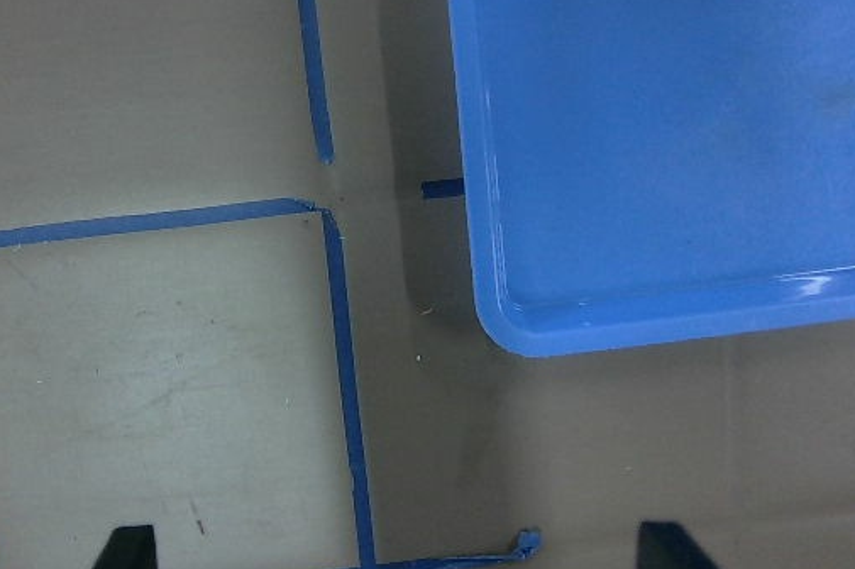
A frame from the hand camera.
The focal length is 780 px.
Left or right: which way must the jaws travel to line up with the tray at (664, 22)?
right

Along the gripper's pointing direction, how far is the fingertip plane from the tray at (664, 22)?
30.9 cm

